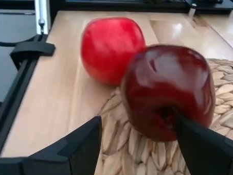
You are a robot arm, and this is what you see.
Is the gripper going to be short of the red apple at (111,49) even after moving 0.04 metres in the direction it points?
yep

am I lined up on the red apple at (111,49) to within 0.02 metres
nope

